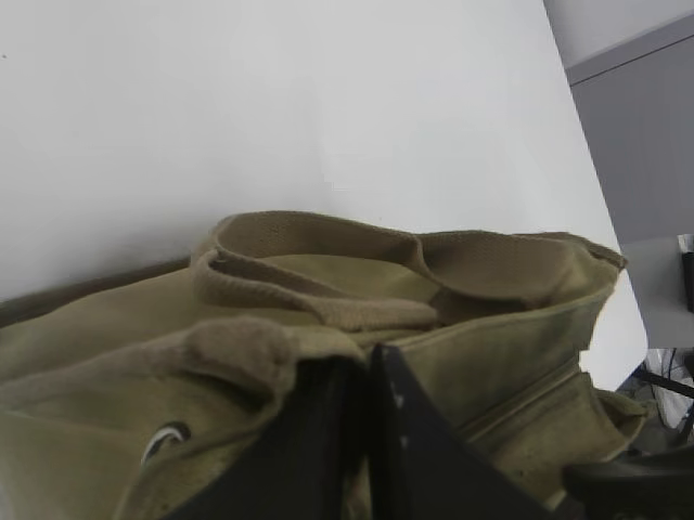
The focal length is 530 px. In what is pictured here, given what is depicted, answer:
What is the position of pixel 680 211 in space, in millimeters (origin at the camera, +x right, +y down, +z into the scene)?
(486, -44, 785)

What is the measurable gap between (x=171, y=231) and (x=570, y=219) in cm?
39.5

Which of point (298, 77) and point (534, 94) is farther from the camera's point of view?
point (534, 94)

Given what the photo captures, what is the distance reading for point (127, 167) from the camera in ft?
0.753

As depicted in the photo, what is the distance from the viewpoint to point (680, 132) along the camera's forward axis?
0.735 m

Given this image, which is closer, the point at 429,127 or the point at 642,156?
the point at 429,127

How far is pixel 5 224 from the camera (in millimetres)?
197

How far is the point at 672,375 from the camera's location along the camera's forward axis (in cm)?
113.5

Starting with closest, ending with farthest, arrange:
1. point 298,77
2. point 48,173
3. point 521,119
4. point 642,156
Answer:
1. point 48,173
2. point 298,77
3. point 521,119
4. point 642,156

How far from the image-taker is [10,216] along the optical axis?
0.199 m

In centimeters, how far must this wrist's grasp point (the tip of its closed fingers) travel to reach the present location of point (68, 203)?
15.3

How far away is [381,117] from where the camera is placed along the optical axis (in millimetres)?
352

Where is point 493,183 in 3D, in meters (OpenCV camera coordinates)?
(0.118, -0.047, 0.429)

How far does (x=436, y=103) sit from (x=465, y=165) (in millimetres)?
51

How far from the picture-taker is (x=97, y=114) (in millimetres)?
227

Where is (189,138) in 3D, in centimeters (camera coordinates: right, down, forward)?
(-7.5, -4.9, 25.3)

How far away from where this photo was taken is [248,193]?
0.268m

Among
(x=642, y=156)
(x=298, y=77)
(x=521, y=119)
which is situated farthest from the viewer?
(x=642, y=156)

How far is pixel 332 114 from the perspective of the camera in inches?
12.67

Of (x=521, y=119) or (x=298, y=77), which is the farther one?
(x=521, y=119)

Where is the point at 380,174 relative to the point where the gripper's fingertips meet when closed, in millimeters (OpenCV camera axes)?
(18, -78, 219)

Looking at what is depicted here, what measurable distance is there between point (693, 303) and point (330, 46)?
2.557 ft

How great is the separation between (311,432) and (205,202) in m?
0.186

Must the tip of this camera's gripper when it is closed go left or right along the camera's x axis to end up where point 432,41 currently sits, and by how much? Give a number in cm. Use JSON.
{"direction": "right", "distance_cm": 6.2}

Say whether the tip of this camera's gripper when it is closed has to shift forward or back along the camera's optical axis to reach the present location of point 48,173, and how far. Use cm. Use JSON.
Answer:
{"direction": "forward", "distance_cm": 9.0}

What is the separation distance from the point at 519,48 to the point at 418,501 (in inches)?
20.20

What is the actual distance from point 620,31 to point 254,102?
0.482 m
